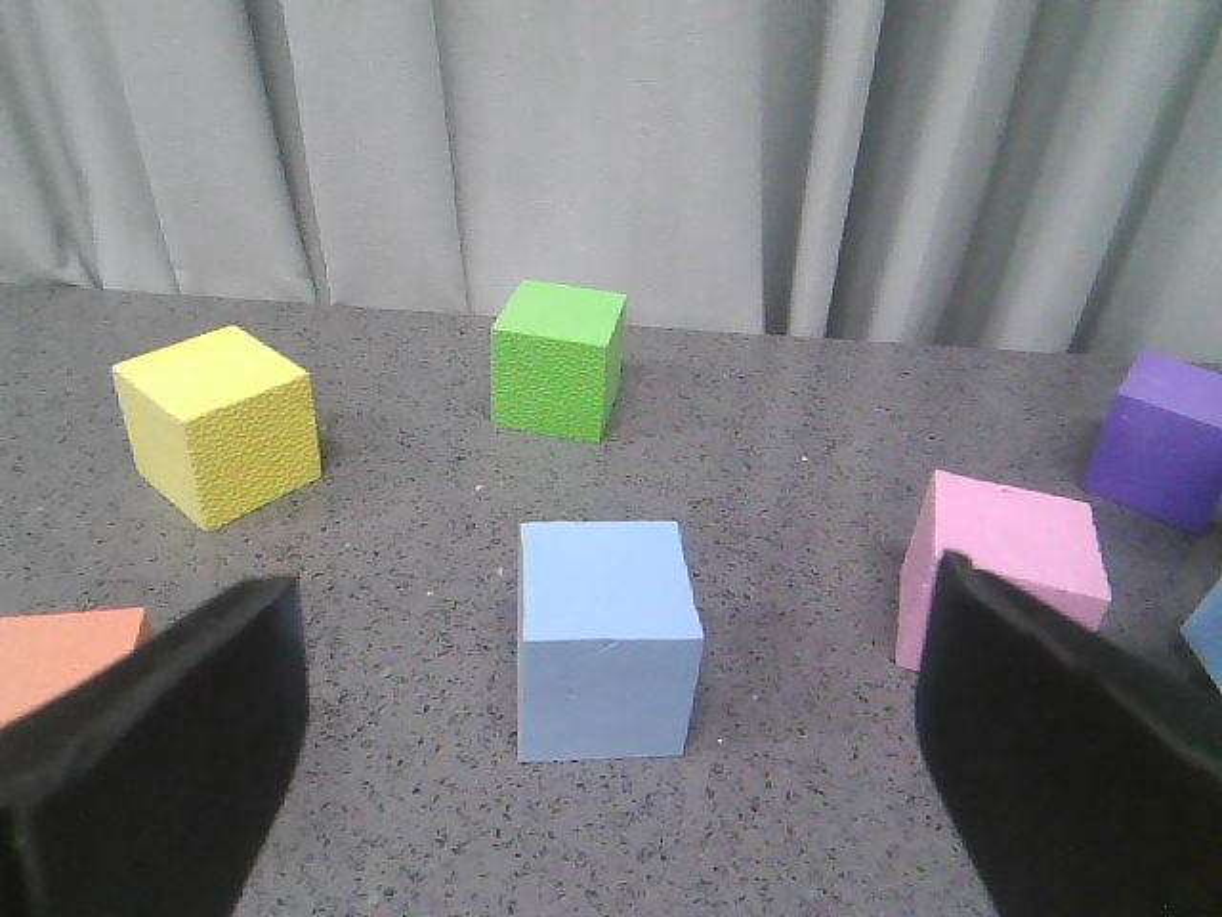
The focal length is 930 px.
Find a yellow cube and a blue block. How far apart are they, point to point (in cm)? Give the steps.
Yellow cube: pixel (218, 409), depth: about 39.8 cm
Blue block: pixel (608, 621), depth: about 31.0 cm
Difference in the image plane: about 18.0 cm
Depth difference = 39.8 - 31.0 = 8.8 cm
Distance = sqrt(difference in the image plane^2 + depth difference^2) = sqrt(18.0^2 + 8.8^2) = 20.0 cm
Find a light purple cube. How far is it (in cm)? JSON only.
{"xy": [1156, 463], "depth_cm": 46.9}
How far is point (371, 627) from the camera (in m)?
0.381
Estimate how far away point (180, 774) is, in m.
0.074
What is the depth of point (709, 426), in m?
0.522
